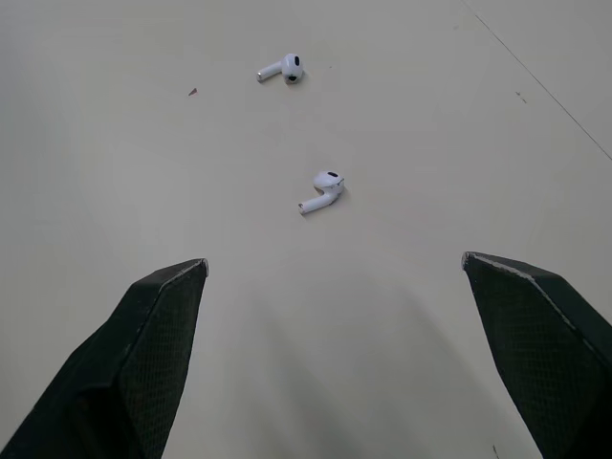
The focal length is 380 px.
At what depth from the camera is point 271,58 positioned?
0.24 meters

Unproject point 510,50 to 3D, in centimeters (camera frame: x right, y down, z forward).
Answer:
(13.9, -12.4, 25.4)

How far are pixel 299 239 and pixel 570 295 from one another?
133 mm

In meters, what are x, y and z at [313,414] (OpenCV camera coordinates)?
(0.002, 0.075, 0.151)

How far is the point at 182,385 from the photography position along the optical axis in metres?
0.08

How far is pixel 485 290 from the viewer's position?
0.09 meters

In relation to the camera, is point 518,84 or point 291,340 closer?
point 291,340

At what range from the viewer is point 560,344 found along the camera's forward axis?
65 mm

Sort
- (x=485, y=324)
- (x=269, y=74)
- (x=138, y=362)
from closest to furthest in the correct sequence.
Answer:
(x=138, y=362)
(x=485, y=324)
(x=269, y=74)

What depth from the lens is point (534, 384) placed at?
0.07 meters

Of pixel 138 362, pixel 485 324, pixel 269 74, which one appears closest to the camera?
pixel 138 362

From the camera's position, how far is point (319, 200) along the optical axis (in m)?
0.20

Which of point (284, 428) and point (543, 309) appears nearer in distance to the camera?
point (543, 309)

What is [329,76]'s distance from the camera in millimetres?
235

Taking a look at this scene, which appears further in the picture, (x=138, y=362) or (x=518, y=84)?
(x=518, y=84)

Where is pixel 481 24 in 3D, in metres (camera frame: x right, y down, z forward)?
(0.122, -0.145, 0.262)

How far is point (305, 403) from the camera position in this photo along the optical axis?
152 mm

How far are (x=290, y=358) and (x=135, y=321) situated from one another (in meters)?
0.10

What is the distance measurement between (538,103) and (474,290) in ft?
0.66

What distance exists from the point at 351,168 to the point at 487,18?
16.5 centimetres

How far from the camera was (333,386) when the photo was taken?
0.15 metres

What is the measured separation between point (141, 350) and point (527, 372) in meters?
0.07
